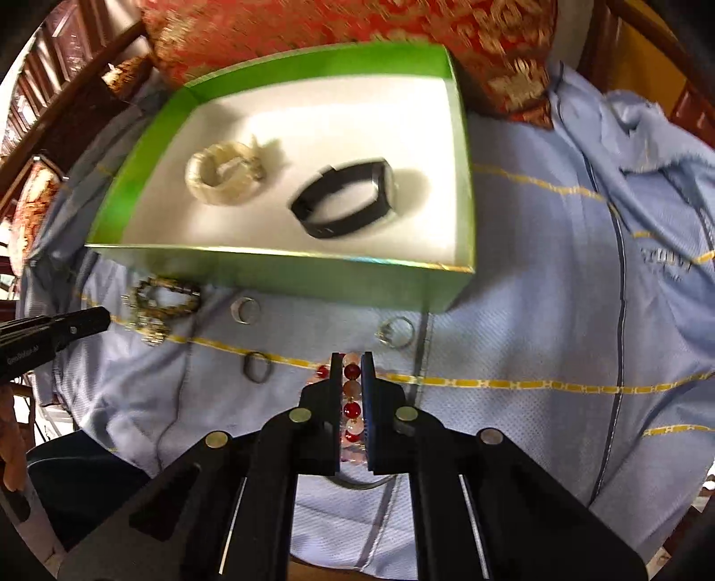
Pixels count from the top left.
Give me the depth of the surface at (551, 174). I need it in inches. 7.0 inches, roughly.
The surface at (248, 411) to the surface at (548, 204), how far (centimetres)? Straight line: 26.8 centimetres.
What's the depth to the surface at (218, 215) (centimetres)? The depth is 21.2 centimetres.
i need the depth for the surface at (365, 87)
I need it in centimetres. Close to 20.4 centimetres.
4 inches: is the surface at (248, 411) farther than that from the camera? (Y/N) Y
